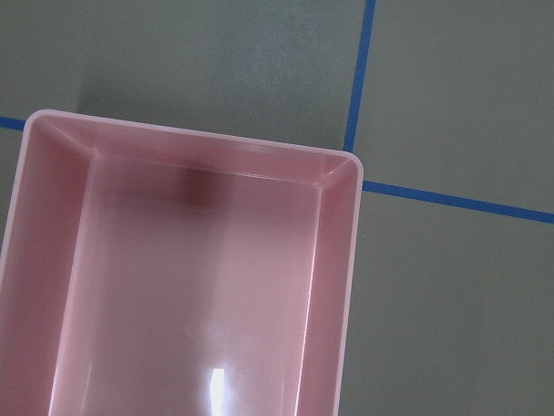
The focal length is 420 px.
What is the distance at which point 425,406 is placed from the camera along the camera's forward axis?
0.404 meters

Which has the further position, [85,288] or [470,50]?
[470,50]

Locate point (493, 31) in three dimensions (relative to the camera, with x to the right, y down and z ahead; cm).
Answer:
(22.7, -18.5, 44.2)

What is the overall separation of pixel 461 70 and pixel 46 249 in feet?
1.395

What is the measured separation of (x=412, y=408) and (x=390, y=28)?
0.376m

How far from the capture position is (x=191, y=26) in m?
0.415

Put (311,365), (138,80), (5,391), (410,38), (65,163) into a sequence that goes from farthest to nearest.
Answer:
(410,38), (138,80), (311,365), (65,163), (5,391)

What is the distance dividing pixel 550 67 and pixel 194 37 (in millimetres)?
371

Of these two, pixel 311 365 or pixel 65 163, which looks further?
pixel 311 365

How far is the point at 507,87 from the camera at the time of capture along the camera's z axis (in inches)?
17.25

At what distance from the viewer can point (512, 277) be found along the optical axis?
42.2cm

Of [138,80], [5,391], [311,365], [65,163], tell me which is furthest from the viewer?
[138,80]

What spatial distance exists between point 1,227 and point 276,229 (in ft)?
0.829

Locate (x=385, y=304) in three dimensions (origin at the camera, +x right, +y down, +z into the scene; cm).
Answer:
(10.5, 9.3, 40.9)

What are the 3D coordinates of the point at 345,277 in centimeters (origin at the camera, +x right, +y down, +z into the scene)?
(5.1, 5.1, 31.2)

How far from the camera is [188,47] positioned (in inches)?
16.24

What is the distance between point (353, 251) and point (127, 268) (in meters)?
0.211

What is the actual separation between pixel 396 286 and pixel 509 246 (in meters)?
0.123

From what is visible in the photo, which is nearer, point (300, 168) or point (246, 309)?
point (300, 168)

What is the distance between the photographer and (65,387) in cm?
37.4

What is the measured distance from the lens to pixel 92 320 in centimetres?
38.1

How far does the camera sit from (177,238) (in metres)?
0.394

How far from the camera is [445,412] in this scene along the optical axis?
405 millimetres
